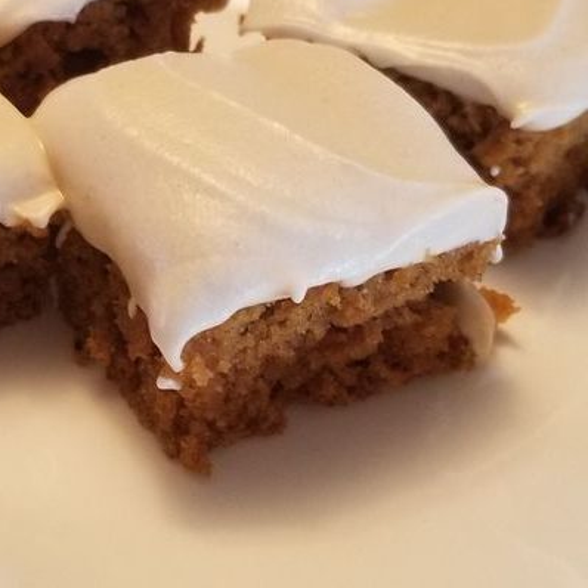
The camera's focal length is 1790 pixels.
For my lab report, what is the width of the frosted cake square at (263, 237)?
(A) 9.1 inches
(B) 4.6 inches
(C) 17.9 inches
(D) 2.3 inches
(D) 2.3 inches
What is the depth value of the brown cake layer at (268, 347)?
(A) 5.6 inches
(B) 9.6 inches
(B) 9.6 inches
How much distance lies between the brown cake layer at (268, 347) and the frosted cake square at (263, 237), point to point? I need it in inches.
0.7 inches
Report the depth value at the frosted cake square at (263, 237).
(A) 5.1 inches
(B) 9.2 inches
(B) 9.2 inches
